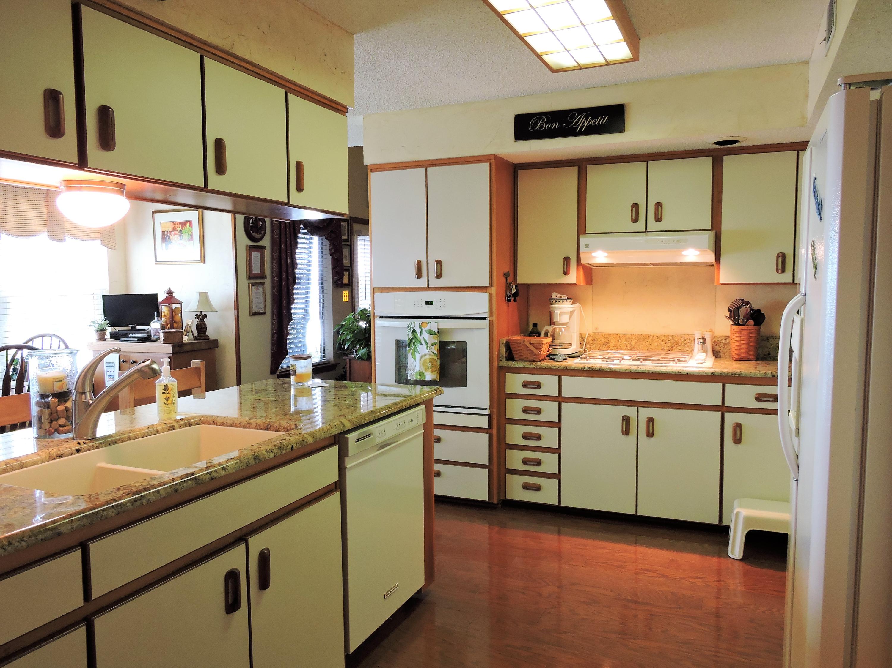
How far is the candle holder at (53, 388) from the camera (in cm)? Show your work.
Edge pixels: (51, 349), (54, 438)
Real span ≈ 27.3 cm
Span in the image = √((54 - 51)² + (438 - 349)²) = 89 px
Focal length ≈ 620 px
Depth = focal length × real span / span in the image = 620 × 27.3 / 89 = 190.2 cm
